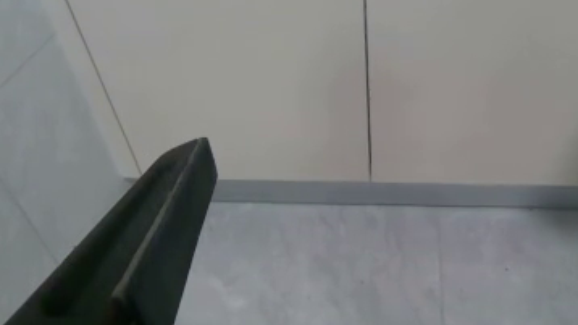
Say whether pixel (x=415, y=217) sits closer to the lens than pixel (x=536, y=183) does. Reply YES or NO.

NO.

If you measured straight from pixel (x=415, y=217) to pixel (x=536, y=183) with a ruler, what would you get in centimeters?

~23.9 cm.

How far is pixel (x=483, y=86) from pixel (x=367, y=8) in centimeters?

~21.3 cm.

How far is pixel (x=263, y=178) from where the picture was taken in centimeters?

~96.1 cm.

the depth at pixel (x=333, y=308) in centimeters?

~87.1 cm.

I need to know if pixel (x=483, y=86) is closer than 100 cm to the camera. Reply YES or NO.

YES.

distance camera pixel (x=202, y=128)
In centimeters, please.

~90.0 cm.

